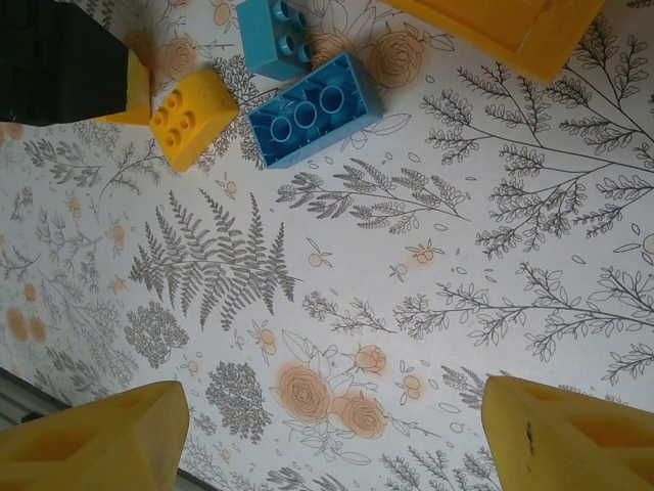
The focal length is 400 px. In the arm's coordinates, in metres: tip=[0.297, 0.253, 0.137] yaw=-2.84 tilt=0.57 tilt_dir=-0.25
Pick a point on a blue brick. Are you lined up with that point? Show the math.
Blue brick: pixel (332, 102)
Where the gripper would land: (450, 281)
Gap right in the image ≈ -0.053 m
Gap up in the image ≈ 0.089 m
Image right, in the arm's axes = (cos(yaw), sin(yaw)) = (cos(-2.84), sin(-2.84)) = (-0.955, -0.297)
Image up, in the arm's axes = (-sin(yaw), cos(yaw)) = (0.297, -0.955)
Move = gap right · image right + gap up · image up = -0.053 · (-0.955, -0.297) + 0.089 · (0.297, -0.955) = (0.077, -0.069) m
New position = tip + move = (0.297, 0.253) + (0.077, -0.069) = (0.374, 0.184) m
Distance to move = √(0.077² + (-0.069)²) = 0.103 m
Lined up (within 0.02 m)? 0.103 ≥ 0.02, so no
